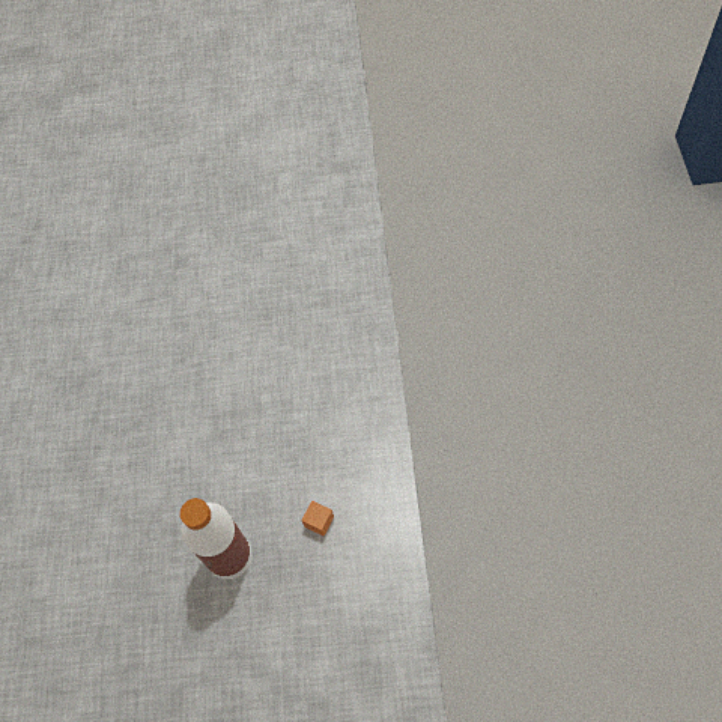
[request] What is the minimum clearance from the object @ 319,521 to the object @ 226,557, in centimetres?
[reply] 6.8
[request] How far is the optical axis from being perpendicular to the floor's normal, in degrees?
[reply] 61
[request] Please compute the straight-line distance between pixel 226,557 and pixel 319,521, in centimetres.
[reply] 12.3
